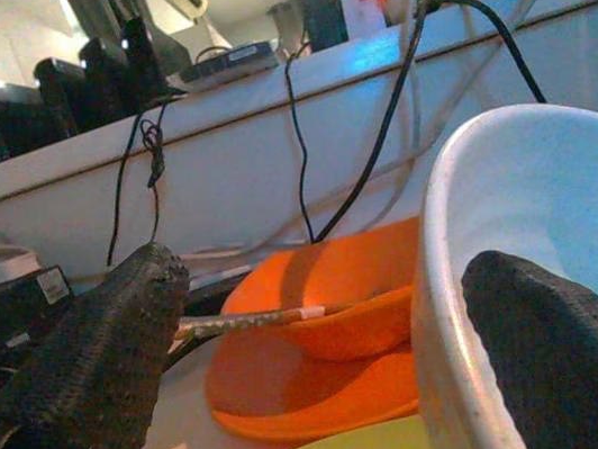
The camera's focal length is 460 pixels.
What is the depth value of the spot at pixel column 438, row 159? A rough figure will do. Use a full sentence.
From the look of it, the spot at pixel column 438, row 159 is 11cm from the camera.
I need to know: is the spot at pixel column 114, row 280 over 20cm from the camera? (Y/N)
N
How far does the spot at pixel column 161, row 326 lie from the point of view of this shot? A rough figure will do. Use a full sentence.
The spot at pixel column 161, row 326 appears at a camera distance of 8cm.
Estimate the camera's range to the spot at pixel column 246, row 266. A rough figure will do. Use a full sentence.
The distance from the camera to the spot at pixel column 246, row 266 is 52cm.
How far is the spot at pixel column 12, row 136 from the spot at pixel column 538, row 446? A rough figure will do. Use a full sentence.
The spot at pixel column 538, row 446 lies at a distance from the spot at pixel column 12, row 136 of about 66cm.
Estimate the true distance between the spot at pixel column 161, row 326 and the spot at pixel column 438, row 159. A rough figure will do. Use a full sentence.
Between the spot at pixel column 161, row 326 and the spot at pixel column 438, row 159, the distance is 7cm.
